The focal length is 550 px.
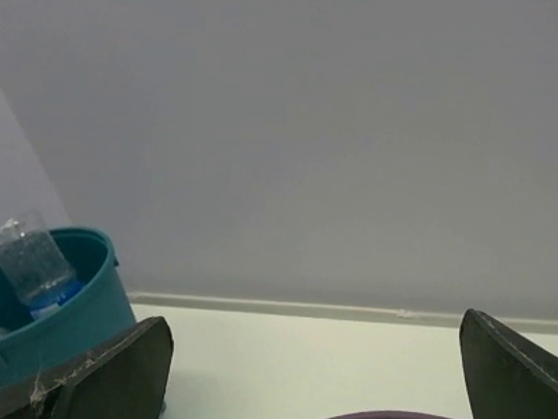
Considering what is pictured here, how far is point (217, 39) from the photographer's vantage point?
76.5 cm

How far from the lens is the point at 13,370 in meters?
0.57

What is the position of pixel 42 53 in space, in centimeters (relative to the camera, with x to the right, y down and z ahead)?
(-36.0, -23.7, 89.8)

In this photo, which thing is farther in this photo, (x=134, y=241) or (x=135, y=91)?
(x=134, y=241)

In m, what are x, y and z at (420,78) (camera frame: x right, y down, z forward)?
(0.176, -0.161, 0.679)

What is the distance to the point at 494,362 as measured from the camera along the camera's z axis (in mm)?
111

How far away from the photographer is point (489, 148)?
687 mm

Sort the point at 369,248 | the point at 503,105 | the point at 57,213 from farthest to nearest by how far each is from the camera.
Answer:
the point at 57,213
the point at 369,248
the point at 503,105

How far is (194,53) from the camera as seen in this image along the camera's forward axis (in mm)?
791

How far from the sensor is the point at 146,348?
0.431 feet

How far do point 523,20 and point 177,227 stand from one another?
641 millimetres

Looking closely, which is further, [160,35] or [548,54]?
[160,35]

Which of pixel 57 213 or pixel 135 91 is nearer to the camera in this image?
pixel 135 91

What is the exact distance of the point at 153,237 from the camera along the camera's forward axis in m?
1.03

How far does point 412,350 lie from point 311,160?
314mm

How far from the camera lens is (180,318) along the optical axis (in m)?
0.98

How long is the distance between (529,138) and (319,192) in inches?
12.06

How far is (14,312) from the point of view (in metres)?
0.76

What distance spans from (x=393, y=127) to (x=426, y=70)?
0.290 feet

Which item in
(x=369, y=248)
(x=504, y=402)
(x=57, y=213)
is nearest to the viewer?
(x=504, y=402)

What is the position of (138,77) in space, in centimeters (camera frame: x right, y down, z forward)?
(-20.5, -19.3, 85.1)

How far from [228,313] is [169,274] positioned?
0.548 feet

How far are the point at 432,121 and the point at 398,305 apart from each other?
12.72 inches
